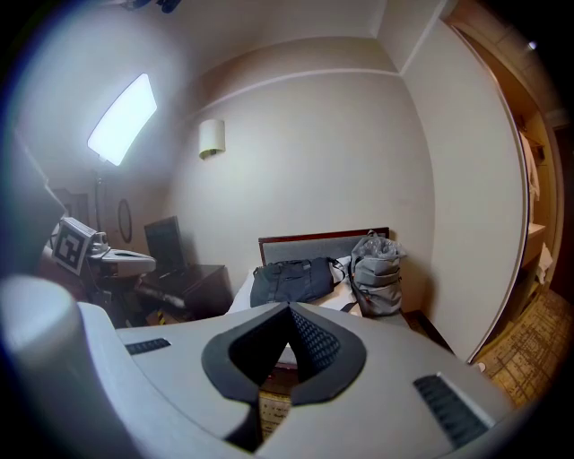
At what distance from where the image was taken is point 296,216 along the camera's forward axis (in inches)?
35.23

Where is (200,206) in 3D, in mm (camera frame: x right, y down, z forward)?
(-759, -241, 1067)

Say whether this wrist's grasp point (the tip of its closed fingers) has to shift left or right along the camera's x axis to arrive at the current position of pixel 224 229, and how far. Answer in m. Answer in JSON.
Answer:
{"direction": "left", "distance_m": 0.495}

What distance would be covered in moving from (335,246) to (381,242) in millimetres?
279

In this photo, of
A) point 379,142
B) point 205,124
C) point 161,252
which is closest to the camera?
point 379,142

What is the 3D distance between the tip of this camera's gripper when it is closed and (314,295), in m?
0.556

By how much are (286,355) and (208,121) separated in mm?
1600

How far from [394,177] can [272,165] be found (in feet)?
2.726

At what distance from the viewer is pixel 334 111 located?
711mm

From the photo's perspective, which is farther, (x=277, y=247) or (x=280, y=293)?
(x=277, y=247)

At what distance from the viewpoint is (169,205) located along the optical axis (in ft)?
3.863

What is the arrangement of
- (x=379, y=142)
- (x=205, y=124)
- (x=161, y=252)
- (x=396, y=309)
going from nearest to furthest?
(x=396, y=309) < (x=379, y=142) < (x=205, y=124) < (x=161, y=252)

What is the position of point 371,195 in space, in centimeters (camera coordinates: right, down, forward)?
(55.2, -24.6, 77.3)

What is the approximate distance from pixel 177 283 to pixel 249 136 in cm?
122.3

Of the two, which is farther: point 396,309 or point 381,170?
point 381,170

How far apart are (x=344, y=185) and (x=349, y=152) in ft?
0.724

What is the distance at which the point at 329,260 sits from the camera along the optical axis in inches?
31.08

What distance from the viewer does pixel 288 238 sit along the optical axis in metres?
0.919

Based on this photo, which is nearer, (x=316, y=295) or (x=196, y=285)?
(x=316, y=295)

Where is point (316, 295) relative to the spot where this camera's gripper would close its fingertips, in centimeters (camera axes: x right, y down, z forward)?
(14.5, 23.4, 48.3)

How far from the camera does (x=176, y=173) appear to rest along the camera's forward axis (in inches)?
42.49

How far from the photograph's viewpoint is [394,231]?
2.556ft

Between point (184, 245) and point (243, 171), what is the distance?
3.236 ft

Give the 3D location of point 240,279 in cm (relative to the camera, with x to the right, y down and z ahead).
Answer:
(-39.4, 39.3, 110.5)

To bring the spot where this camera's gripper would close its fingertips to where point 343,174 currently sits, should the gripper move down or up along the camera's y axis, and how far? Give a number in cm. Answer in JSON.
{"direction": "up", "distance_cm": 43.4}

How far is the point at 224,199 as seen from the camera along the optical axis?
994 millimetres

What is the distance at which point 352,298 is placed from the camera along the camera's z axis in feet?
1.899
